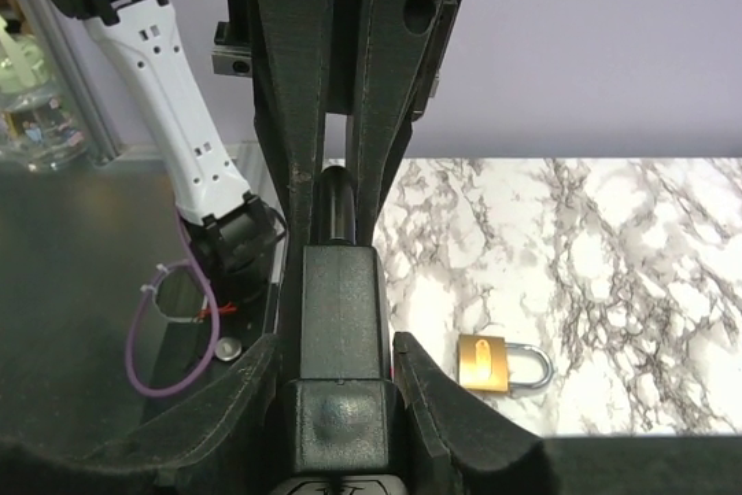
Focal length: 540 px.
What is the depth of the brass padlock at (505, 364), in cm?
58.5
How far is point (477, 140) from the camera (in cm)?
82.4
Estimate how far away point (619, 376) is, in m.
0.574
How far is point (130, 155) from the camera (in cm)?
83.0
